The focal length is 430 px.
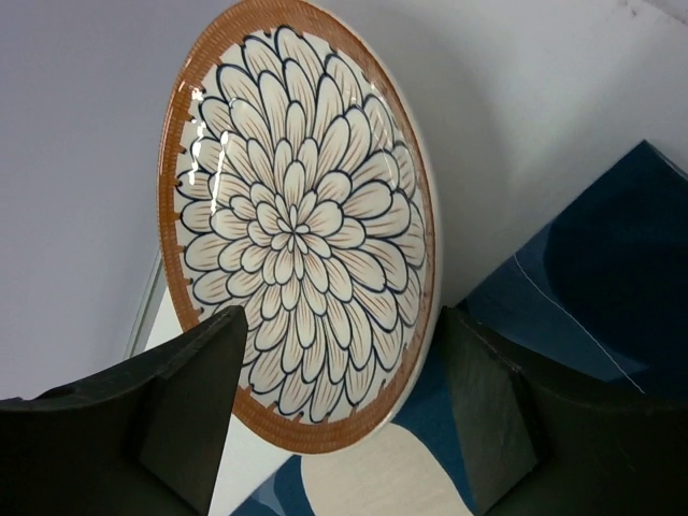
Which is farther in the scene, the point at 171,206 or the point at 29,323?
the point at 29,323

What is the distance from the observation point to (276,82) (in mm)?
200

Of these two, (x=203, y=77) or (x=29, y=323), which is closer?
(x=203, y=77)

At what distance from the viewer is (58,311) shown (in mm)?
371

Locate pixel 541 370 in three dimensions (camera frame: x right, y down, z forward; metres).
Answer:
(0.041, 0.023, 0.086)

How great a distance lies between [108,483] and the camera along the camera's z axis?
0.066 m

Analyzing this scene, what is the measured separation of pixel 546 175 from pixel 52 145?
0.272 m

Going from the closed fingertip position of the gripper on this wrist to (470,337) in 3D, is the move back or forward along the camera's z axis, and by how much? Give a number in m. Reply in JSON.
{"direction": "back", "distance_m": 0.039}

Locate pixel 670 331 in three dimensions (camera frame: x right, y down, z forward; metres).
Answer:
(0.091, 0.021, 0.116)

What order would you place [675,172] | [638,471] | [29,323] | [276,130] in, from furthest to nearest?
[29,323]
[276,130]
[675,172]
[638,471]

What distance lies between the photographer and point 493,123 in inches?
5.76

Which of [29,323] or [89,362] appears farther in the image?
[89,362]

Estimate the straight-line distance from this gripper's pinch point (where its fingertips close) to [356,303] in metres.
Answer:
0.048

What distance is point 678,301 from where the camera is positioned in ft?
0.374

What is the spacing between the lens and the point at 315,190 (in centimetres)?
20.2

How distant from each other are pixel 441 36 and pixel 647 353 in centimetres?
12.7

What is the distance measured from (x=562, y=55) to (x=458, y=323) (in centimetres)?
8.8

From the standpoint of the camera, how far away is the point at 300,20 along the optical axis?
0.522 feet

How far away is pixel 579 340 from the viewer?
13.3 centimetres

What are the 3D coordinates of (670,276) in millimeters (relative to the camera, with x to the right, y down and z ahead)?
(90, 6, 114)

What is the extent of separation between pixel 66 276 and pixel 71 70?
0.599 feet

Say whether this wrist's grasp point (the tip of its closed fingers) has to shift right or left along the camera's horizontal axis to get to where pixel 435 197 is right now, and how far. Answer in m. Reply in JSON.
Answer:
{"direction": "right", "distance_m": 0.028}

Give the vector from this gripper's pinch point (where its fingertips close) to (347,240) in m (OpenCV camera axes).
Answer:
(0.003, -0.028, 0.044)

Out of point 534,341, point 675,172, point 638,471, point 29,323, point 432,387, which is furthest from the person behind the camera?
point 29,323

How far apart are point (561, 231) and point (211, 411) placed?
0.383 feet

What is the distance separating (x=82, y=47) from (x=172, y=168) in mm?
75

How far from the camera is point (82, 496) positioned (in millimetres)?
62
